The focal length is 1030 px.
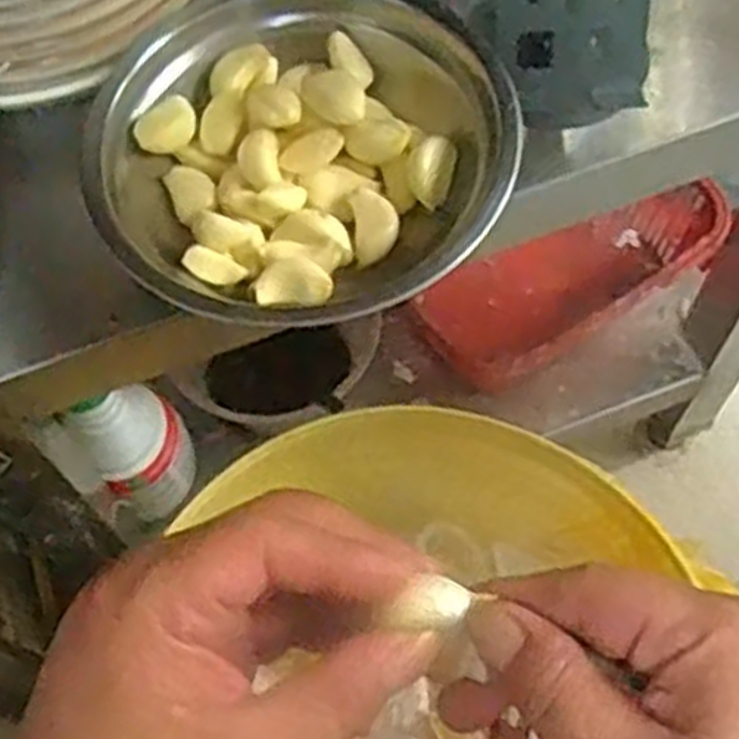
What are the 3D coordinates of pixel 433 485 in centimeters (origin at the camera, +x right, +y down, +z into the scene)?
(3.6, 6.5, 58.4)

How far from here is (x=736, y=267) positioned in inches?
24.08

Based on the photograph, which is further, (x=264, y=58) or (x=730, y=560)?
(x=730, y=560)

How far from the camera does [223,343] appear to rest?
43.3 cm

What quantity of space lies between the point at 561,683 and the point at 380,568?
0.057 metres

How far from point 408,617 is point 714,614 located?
0.264 ft

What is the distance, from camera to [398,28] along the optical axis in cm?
42.4

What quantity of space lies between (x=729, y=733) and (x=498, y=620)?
0.220 ft

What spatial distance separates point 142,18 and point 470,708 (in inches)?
11.72

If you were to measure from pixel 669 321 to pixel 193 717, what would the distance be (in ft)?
1.802

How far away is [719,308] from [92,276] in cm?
37.9

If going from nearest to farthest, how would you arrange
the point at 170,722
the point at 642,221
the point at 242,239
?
the point at 170,722
the point at 242,239
the point at 642,221

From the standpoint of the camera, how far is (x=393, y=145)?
1.317 ft

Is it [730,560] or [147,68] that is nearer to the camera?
[147,68]

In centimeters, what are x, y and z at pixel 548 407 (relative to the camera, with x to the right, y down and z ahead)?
(12.2, 2.5, 71.3)

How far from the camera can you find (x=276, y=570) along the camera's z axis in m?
0.285

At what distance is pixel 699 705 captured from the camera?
25.1cm

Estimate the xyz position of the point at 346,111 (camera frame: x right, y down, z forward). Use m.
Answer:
(-0.009, -0.103, 0.405)

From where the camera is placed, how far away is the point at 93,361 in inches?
15.96

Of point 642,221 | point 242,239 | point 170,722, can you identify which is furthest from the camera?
point 642,221

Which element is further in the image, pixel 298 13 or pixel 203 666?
pixel 298 13

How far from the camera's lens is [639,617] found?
0.273 m

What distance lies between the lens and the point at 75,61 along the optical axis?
421 mm
